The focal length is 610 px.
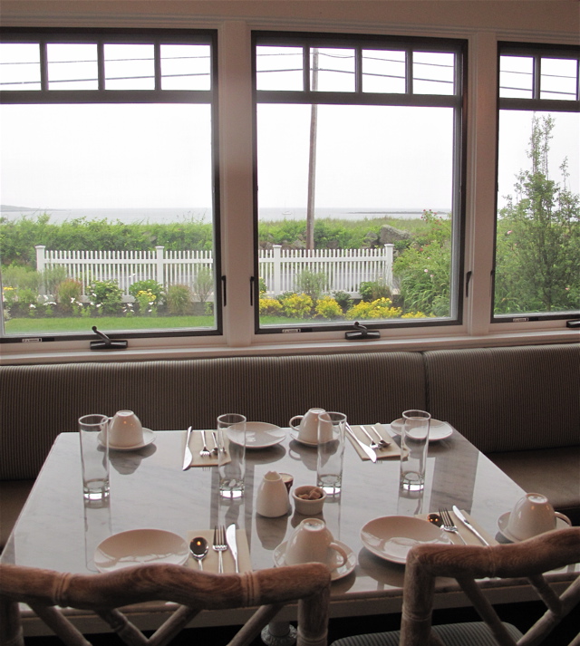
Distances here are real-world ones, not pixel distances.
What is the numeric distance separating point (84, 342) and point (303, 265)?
1.19 meters

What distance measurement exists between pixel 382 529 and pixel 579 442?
2.10m

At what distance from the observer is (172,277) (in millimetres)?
3180

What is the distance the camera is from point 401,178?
3348mm

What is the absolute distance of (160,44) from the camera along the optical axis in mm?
3004

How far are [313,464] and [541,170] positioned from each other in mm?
2468

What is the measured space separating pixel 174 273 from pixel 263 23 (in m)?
1.30

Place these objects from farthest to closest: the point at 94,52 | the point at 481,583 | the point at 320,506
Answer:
1. the point at 94,52
2. the point at 320,506
3. the point at 481,583

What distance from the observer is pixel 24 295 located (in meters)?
3.07

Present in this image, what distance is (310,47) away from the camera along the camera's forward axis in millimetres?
3125

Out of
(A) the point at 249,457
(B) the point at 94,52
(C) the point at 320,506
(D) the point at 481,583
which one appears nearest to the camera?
(D) the point at 481,583

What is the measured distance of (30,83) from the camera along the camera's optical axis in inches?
117

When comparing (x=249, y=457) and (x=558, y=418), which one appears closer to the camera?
(x=249, y=457)

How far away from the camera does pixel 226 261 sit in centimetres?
312

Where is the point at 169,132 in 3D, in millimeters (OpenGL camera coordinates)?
(-605, 959, -3098)

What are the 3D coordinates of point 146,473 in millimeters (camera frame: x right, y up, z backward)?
(-419, -439, -1795)

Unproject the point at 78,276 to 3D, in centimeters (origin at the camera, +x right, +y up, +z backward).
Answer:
(-107, 23, -312)

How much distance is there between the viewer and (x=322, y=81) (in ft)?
10.4

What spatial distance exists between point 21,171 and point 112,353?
3.34 ft

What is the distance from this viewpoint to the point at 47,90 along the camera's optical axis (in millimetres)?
2973

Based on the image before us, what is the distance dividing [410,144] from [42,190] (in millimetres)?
1927

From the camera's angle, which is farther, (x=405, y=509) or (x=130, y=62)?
(x=130, y=62)

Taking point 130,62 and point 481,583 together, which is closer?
point 481,583
